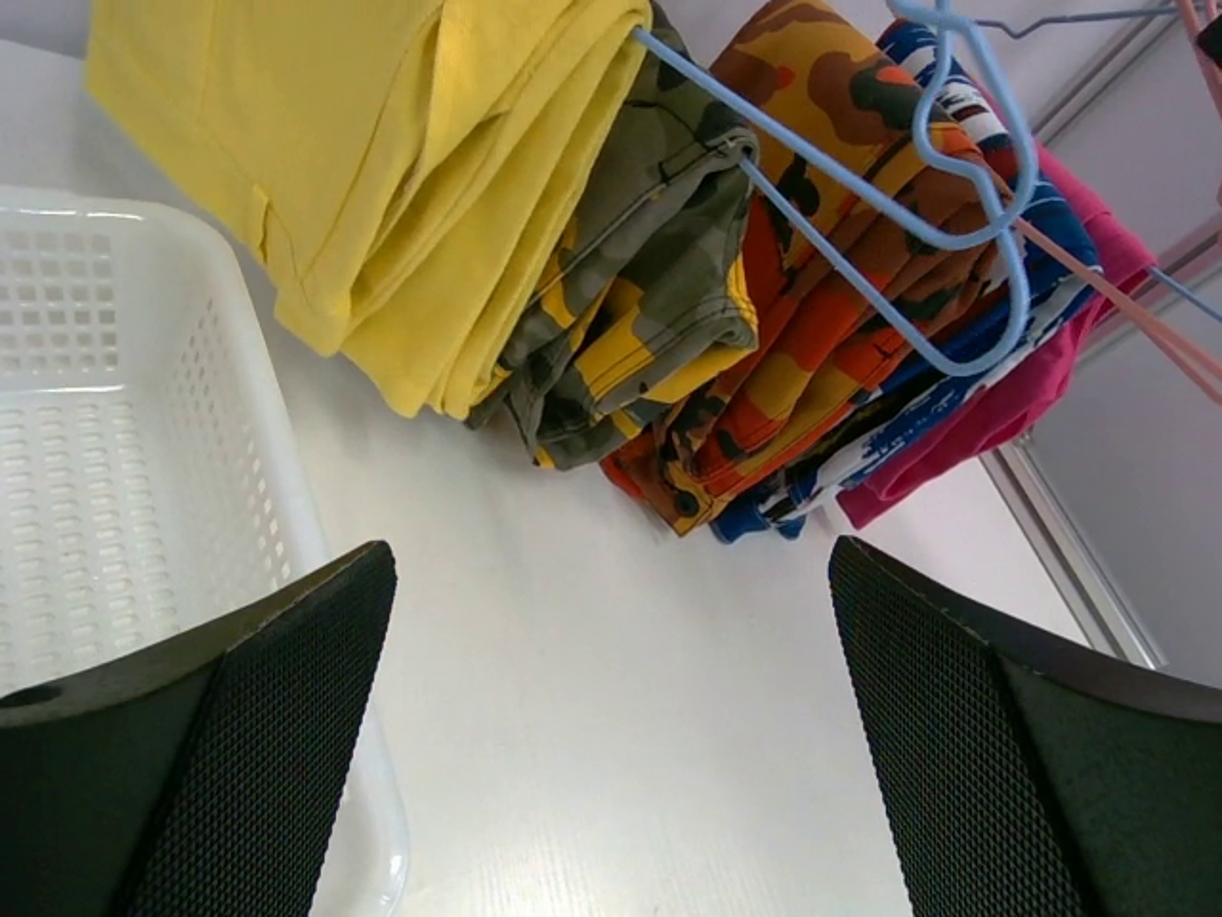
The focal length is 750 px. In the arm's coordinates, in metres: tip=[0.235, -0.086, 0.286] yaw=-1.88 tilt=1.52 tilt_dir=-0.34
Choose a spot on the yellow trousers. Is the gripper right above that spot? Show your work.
Yellow trousers: pixel (361, 170)
Where the gripper would land: (396, 772)
Error right in the picture ≈ -0.072 m
Error up in the picture ≈ 0.198 m
Picture right, in the arm's axes = (cos(yaw), sin(yaw)) = (cos(-1.88), sin(-1.88)) = (-0.304, -0.953)
Picture up, in the arm's axes = (-sin(yaw), cos(yaw)) = (0.953, -0.304)
Move = error right * picture right + error up * picture up = -0.072 * (-0.304, -0.953) + 0.198 * (0.953, -0.304) = (0.211, 0.008) m
Target = tip + move = (0.235, -0.086) + (0.211, 0.008) = (0.446, -0.078) m
Distance to move = sqrt(0.211^2 + 0.008^2) = 0.211 m
Lined up (within 0.02 m)? 0.211 >= 0.02, so no
